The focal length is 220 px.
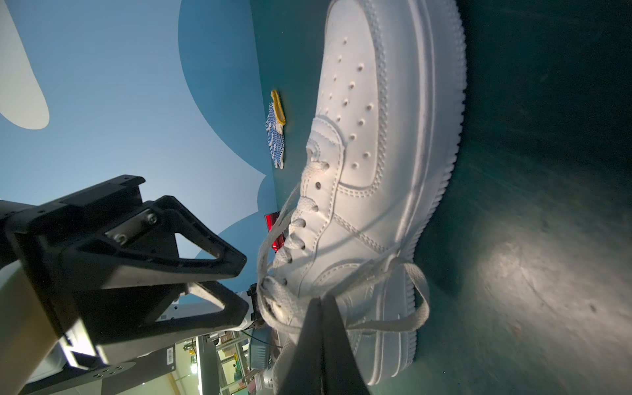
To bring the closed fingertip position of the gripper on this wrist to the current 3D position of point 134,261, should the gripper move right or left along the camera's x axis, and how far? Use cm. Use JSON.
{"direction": "left", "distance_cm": 9.8}

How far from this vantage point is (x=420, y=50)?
0.312 feet

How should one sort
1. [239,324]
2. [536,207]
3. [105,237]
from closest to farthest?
[536,207] → [105,237] → [239,324]

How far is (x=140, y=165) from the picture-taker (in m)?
0.640

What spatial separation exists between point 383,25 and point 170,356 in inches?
49.84

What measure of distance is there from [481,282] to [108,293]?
8.19 inches

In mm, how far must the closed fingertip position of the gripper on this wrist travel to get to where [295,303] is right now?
39

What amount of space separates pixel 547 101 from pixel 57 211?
217mm

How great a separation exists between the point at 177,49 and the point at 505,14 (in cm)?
73.0

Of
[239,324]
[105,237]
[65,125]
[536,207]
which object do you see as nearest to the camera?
[536,207]

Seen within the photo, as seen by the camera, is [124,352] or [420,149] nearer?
[420,149]

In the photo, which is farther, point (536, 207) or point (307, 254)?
point (307, 254)

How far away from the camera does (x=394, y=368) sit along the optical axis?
0.174 metres

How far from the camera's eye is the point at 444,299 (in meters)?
0.143

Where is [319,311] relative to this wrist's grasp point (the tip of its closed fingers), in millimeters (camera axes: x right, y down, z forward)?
(1, -6, -13)

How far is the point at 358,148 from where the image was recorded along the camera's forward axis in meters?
0.102

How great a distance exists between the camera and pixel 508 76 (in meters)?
0.091

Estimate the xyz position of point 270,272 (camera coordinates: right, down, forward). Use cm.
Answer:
(-3.4, 5.9, 15.5)

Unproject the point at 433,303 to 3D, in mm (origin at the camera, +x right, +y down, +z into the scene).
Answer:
(79, 78, 152)

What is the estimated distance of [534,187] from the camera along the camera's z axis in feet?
0.294

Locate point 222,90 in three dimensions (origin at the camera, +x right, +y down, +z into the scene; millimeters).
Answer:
(-285, -250, 653)

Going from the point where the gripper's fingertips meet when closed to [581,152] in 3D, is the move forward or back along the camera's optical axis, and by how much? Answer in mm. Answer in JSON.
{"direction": "back", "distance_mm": 18}

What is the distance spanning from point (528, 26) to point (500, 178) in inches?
2.20

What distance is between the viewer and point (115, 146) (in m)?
0.610

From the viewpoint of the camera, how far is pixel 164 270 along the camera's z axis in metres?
0.127

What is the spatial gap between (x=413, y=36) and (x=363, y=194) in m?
0.068
